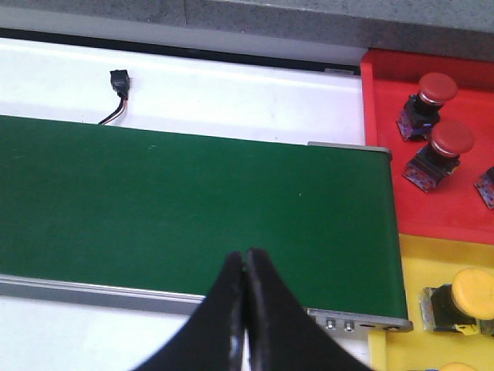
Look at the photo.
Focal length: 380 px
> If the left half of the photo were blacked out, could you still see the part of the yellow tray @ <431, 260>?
Yes
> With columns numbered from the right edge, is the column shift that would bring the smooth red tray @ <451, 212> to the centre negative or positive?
Positive
